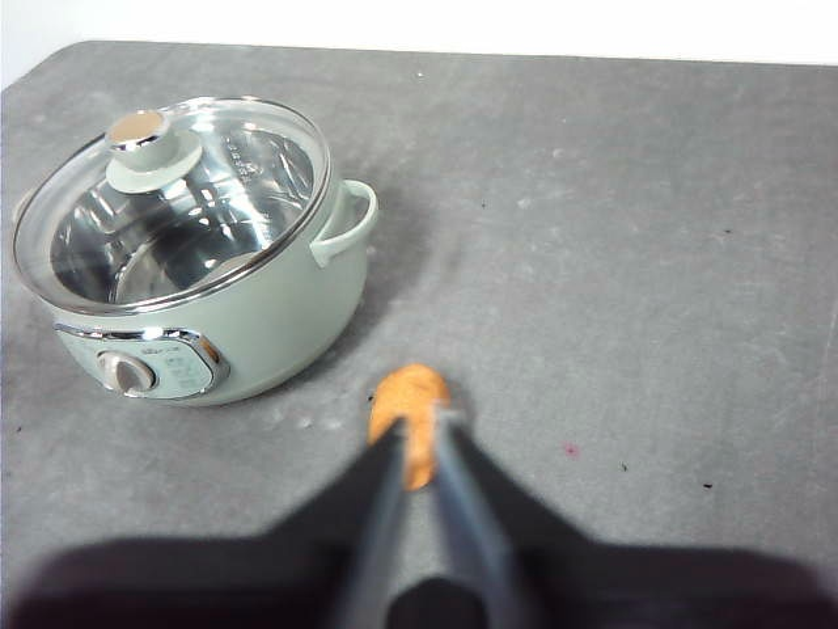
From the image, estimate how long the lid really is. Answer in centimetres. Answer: 23.7 centimeters
